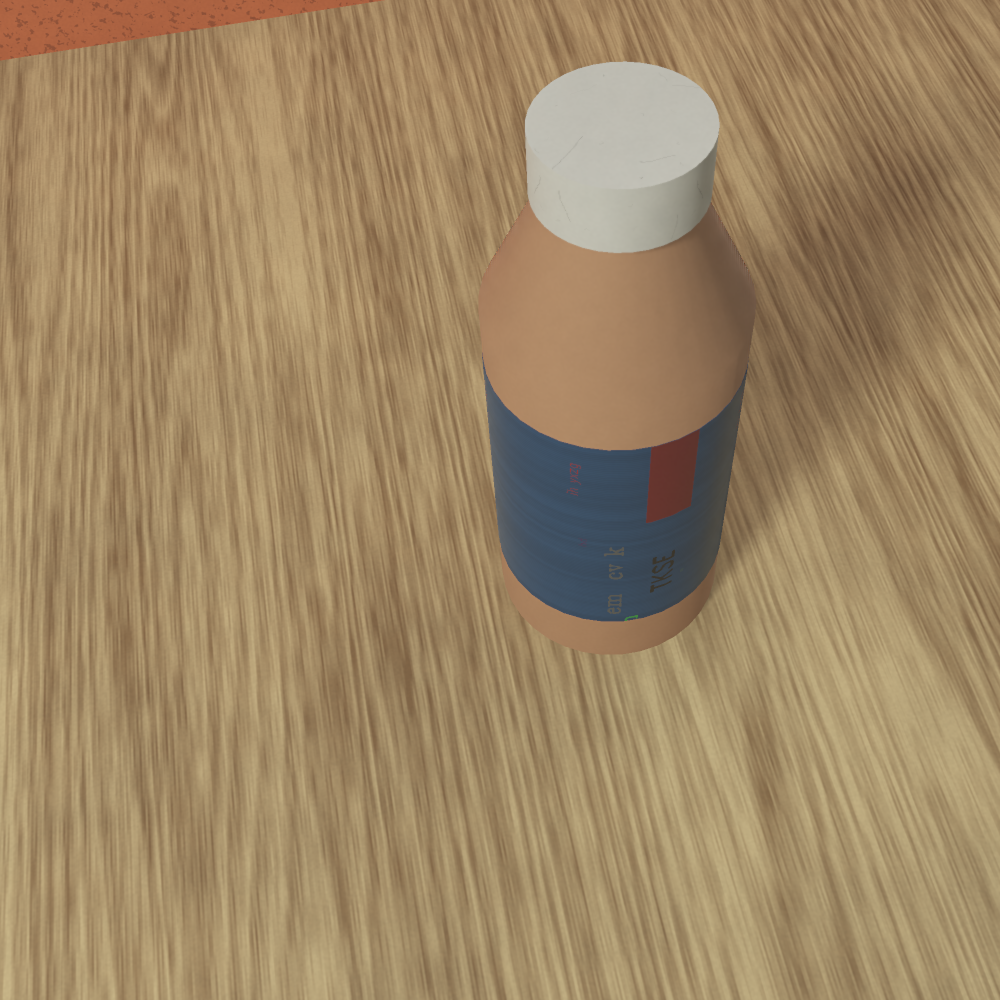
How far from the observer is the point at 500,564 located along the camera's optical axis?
0.309 metres

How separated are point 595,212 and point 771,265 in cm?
17.1

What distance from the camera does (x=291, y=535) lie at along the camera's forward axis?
1.038 ft

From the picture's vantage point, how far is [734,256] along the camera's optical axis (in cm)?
22.6

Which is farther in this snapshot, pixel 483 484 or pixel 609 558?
pixel 483 484

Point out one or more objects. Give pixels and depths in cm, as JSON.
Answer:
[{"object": "bottle", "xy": [615, 361], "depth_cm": 21.8}]

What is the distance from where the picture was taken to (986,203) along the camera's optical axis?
36.9 centimetres

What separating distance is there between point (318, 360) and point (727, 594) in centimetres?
12.5

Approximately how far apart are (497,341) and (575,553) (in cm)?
5.3

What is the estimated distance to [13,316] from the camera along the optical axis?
0.363 meters

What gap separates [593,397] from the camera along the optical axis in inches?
8.73

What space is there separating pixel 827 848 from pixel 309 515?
141 millimetres

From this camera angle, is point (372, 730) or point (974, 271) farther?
point (974, 271)

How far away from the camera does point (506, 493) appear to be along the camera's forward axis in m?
0.265

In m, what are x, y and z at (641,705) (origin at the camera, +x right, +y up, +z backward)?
(0.031, -0.045, -0.286)

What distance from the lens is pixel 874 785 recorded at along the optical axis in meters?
0.273

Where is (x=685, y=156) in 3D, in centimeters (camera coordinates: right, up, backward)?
(2.8, 5.2, -19.9)

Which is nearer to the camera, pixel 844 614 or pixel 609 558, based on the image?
pixel 609 558
